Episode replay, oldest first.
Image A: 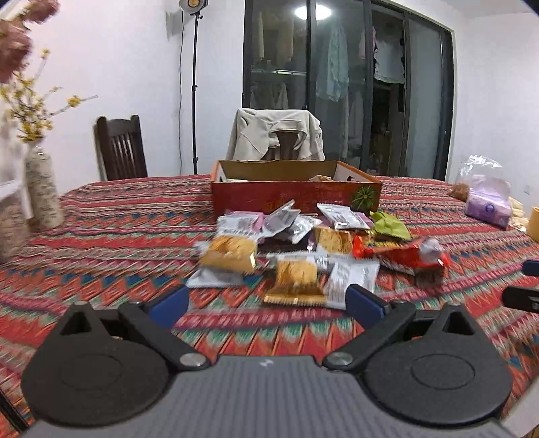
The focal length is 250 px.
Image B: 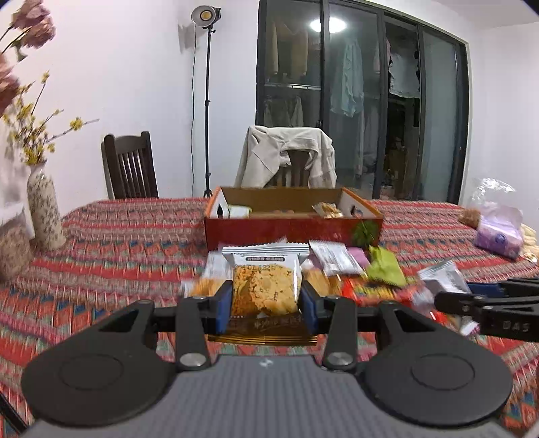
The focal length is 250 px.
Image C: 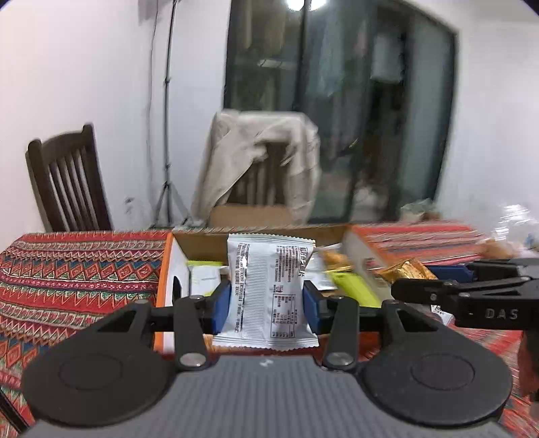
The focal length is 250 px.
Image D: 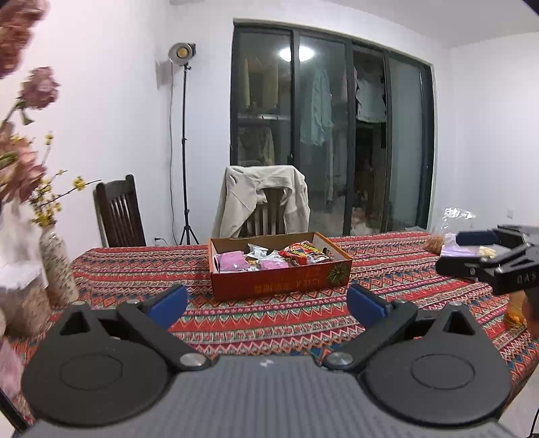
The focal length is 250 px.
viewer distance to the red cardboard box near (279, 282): 0.533m
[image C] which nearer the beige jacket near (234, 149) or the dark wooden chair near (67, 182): the dark wooden chair
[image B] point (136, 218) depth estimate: 0.584m
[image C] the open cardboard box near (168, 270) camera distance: 0.307m
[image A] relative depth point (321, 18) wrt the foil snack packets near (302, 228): 1.411m
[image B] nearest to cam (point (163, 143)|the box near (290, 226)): the box near (290, 226)
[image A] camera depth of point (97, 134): 0.736m
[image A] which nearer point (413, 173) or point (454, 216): point (454, 216)
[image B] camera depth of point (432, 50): 1.717m
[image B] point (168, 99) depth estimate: 1.346m
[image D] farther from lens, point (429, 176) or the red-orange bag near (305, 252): point (429, 176)
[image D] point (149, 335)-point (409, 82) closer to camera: point (149, 335)
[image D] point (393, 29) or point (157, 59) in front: point (157, 59)
